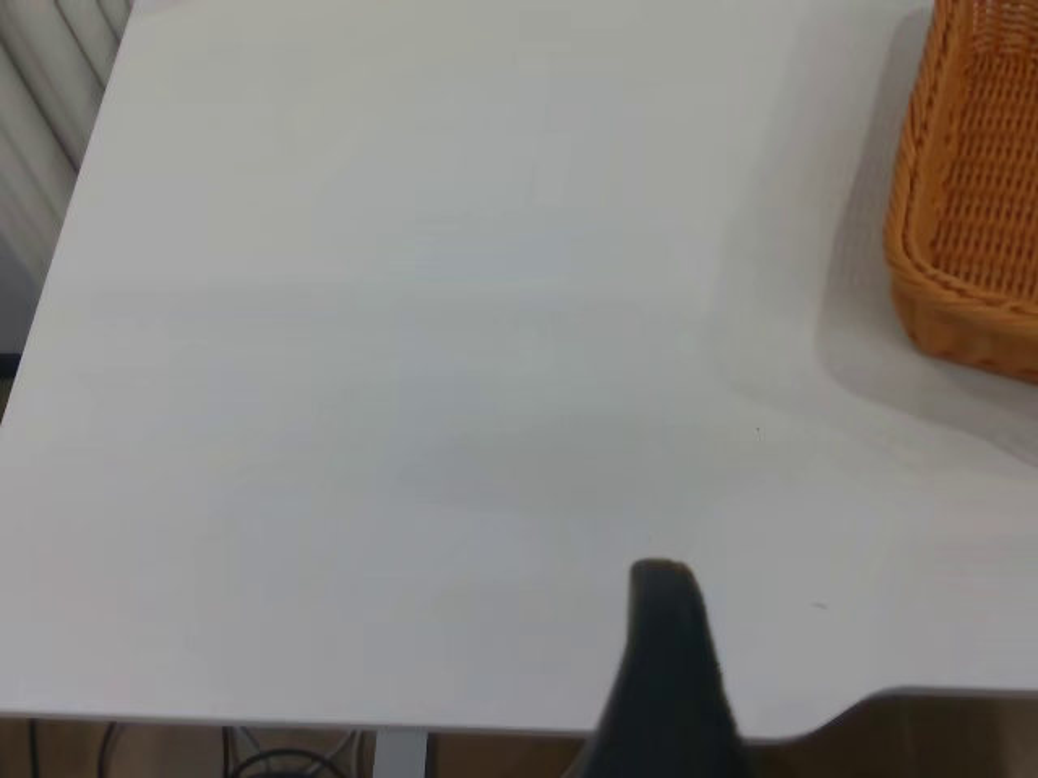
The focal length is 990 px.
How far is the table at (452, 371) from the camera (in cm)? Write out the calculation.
Actual size ~ 54.8 cm
Opposite edges: (20, 371), (970, 371)
Size in the image = 970 - 20 = 950 px
Depth = focal length * actual size / size in the image = 990 * 54.8 / 950 = 57.1 cm
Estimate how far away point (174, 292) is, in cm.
61.4
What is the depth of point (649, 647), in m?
0.103
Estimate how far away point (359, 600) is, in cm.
50.5
